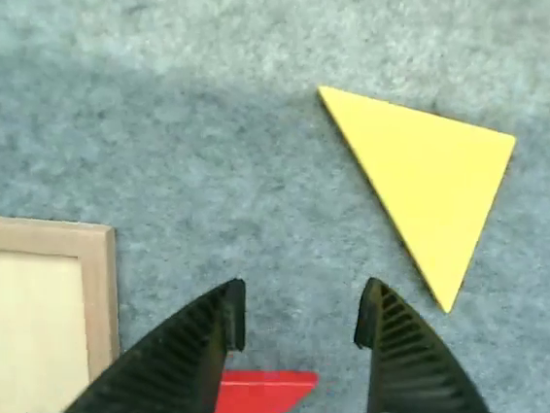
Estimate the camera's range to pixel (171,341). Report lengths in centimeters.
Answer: 9.6 cm.
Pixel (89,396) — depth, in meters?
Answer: 0.079 m.
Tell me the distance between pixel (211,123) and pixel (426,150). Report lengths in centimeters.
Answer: 7.5 cm.
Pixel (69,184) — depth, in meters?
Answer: 0.162 m.
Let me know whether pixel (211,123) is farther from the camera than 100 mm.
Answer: Yes.
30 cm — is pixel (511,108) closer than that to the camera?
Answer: Yes.
